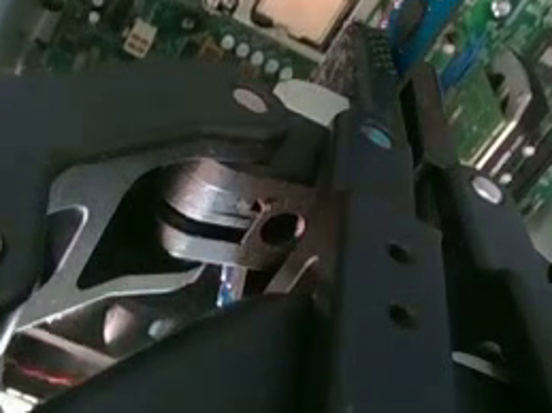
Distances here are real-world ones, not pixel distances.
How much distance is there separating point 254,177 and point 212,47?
259 millimetres

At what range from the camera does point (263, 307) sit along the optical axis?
91 millimetres

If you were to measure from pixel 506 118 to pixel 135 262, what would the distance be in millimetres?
229

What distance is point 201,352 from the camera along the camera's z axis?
82 mm

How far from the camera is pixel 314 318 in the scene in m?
0.090

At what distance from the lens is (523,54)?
367 mm

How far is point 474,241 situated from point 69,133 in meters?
0.056

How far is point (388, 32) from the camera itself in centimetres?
16.6

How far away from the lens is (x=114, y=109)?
0.103m

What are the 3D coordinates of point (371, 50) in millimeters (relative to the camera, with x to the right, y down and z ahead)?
(18, -30, 159)

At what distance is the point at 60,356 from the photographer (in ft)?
0.932

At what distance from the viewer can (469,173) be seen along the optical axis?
0.134 meters

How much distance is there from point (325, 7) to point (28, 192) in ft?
0.937

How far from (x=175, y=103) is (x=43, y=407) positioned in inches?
1.94

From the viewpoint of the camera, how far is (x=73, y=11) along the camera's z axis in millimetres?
367

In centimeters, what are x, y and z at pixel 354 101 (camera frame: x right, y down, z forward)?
(1.3, -1.8, 14.0)

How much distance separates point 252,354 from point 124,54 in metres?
0.312

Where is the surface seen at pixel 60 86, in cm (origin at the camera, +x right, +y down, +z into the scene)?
(-2.6, -1.5, 10.2)
